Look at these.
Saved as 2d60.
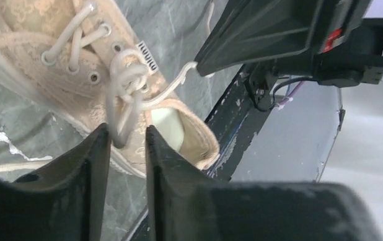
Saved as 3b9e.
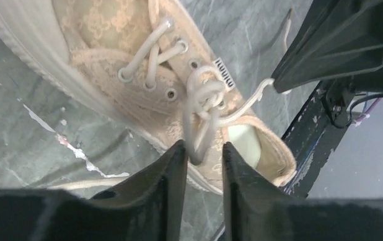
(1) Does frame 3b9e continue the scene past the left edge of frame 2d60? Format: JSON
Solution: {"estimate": "yes"}
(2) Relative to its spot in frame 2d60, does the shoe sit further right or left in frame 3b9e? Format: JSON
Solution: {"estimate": "right"}
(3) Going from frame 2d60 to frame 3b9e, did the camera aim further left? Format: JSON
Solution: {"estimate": "yes"}
